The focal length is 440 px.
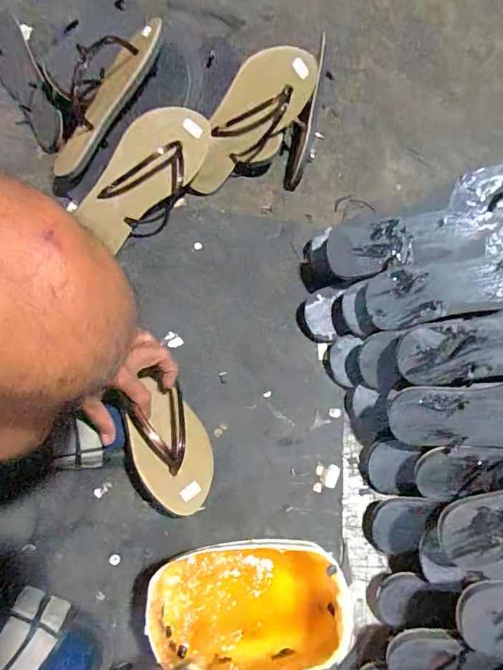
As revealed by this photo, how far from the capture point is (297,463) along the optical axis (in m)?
0.551

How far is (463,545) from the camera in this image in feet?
1.390

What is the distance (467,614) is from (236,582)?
9.36 inches

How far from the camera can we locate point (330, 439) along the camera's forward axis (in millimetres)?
562

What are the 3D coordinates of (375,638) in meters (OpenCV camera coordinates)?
(0.145, 0.355, 0.473)

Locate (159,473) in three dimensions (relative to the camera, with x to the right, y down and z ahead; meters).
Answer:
(-0.108, 0.164, 0.498)

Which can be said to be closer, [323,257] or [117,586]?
[117,586]

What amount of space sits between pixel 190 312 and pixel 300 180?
296mm

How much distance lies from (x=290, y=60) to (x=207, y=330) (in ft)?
1.262

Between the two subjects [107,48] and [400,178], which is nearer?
[107,48]

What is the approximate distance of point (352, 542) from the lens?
524 mm

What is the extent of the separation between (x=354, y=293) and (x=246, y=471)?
268mm

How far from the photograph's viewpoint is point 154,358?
1.641 feet

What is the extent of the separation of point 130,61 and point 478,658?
0.832 metres

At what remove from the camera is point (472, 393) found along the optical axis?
0.471 metres

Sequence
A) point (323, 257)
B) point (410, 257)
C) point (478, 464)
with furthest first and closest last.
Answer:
1. point (323, 257)
2. point (410, 257)
3. point (478, 464)

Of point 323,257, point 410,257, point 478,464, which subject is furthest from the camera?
point 323,257

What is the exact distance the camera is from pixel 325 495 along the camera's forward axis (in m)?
0.538

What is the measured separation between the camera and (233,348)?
24.30 inches

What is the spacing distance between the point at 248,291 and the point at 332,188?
0.230m

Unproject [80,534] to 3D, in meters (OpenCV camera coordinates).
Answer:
(-0.212, 0.248, 0.516)

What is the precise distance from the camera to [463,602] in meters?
0.398
